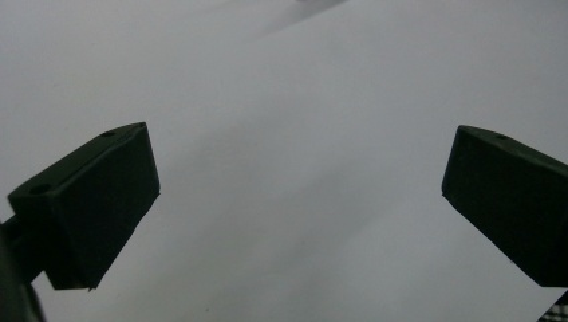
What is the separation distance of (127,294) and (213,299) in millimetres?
47

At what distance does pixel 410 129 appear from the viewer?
0.706 feet

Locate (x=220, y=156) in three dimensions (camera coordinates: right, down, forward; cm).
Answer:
(-4.4, -0.3, 20.3)

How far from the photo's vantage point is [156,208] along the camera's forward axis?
183mm

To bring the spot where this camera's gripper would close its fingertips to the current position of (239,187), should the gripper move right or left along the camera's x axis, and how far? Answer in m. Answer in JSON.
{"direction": "left", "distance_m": 0.034}

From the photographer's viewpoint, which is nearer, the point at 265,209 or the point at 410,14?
the point at 265,209

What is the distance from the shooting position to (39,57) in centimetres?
25.1

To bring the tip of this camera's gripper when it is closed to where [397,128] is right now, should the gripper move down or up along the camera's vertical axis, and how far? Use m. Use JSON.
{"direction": "up", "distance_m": 0.020}

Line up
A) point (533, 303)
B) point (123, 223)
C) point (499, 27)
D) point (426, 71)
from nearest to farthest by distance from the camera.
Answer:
point (123, 223) → point (533, 303) → point (426, 71) → point (499, 27)

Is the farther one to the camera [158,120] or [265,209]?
[158,120]

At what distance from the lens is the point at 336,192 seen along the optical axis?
19.0 cm

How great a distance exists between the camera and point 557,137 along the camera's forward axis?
21.2 centimetres

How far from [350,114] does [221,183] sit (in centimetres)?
10.8

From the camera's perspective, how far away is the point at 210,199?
18.6 cm

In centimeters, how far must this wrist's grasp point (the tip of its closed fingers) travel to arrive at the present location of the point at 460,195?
5.4

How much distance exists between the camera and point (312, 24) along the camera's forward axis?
276mm

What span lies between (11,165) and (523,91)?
387mm

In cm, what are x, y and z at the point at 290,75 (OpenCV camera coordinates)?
(0.5, -7.1, 24.2)

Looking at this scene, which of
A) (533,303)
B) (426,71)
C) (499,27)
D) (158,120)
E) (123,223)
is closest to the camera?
(123,223)

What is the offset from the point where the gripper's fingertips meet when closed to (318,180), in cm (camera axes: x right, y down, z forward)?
(1.8, 1.7, 8.6)

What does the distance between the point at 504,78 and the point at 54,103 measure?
1.197 ft

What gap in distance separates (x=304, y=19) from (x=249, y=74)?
3.48 inches

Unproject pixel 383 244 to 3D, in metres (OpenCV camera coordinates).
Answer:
(0.059, 0.050, 0.173)

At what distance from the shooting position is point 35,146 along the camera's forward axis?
20.5 cm

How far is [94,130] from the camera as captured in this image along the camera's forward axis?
0.213 meters

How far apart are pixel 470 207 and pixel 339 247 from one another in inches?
3.91

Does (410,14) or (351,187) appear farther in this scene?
(410,14)
